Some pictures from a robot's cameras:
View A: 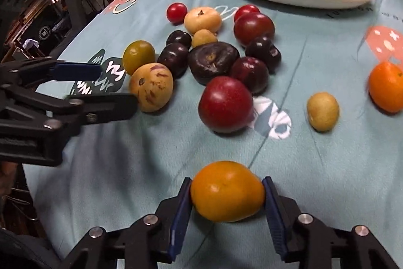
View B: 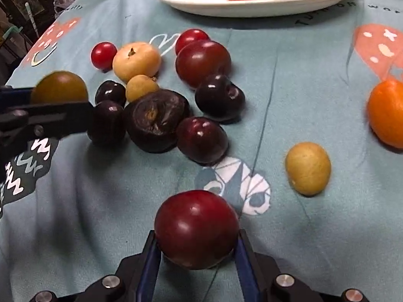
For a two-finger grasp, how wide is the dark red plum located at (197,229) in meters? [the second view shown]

It's about 0.039 m across.

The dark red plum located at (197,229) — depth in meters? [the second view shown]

Around 0.097 m.

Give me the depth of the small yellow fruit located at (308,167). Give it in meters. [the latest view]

The depth is 0.109 m.

